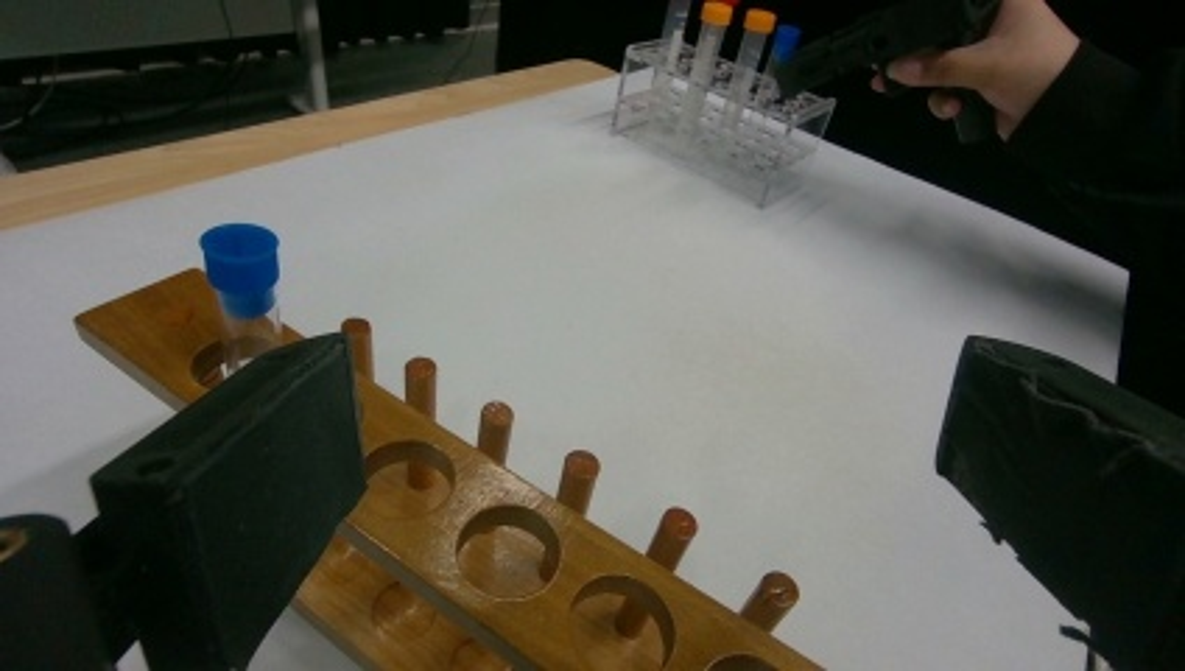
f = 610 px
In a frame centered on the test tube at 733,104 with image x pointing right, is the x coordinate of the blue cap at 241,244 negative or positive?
negative
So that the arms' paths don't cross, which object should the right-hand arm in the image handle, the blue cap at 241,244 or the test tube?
the test tube
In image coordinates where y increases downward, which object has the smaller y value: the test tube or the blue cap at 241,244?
the test tube
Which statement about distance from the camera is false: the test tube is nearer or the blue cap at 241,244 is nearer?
the test tube is nearer
